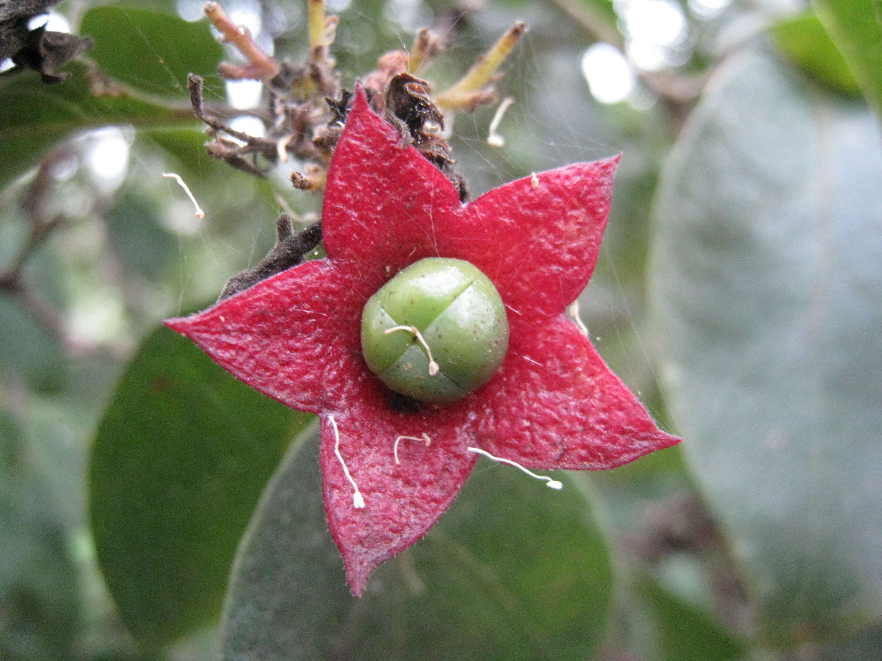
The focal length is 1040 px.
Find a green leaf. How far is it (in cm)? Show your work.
Pixel: (179, 484)
Edges: (150, 645), (200, 351)
Size in pixels = √((200 - 150)² + (645 - 351)²) = 298 px
Actual size ≈ 2.5 cm
Distance from the camera = focal length · actual size / size in pixels = 1040 · 2.5 / 298 = 8.7 cm
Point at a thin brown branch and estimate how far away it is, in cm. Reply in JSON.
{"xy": [481, 75], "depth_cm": 7.3}
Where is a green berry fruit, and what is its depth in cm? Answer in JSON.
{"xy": [436, 330], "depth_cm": 6.4}
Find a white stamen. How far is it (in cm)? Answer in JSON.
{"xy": [336, 449], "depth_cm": 6.3}
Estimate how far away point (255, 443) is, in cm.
8.6
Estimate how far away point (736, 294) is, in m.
0.10
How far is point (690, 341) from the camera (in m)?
0.10
